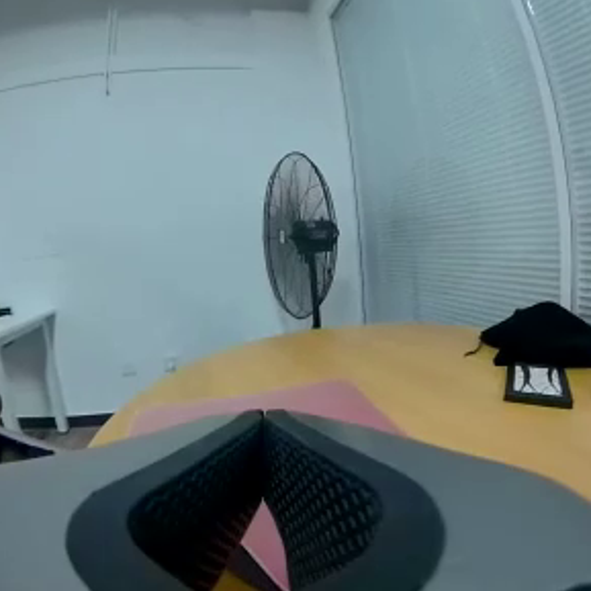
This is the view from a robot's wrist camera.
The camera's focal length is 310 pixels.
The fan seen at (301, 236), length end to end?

Lengthwise, the fan seen at (301, 236) comes in at around 0.77 m.

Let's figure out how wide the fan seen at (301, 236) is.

In reality, the fan seen at (301, 236) is 0.33 m wide.

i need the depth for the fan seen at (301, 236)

From the viewpoint of this photo, the fan seen at (301, 236) is 1.39 m away.

